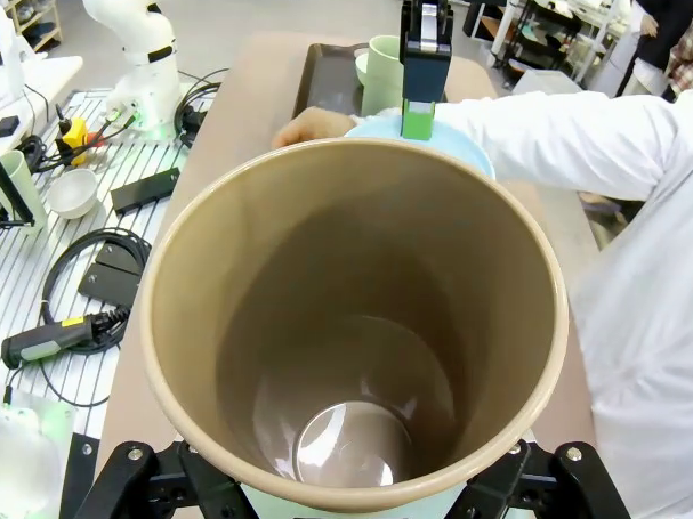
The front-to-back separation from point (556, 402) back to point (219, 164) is 15.2 cm.
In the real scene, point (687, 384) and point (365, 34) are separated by 306.7 cm, point to point.
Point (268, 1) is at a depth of 302.9 cm.
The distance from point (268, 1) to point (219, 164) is 321.6 cm.
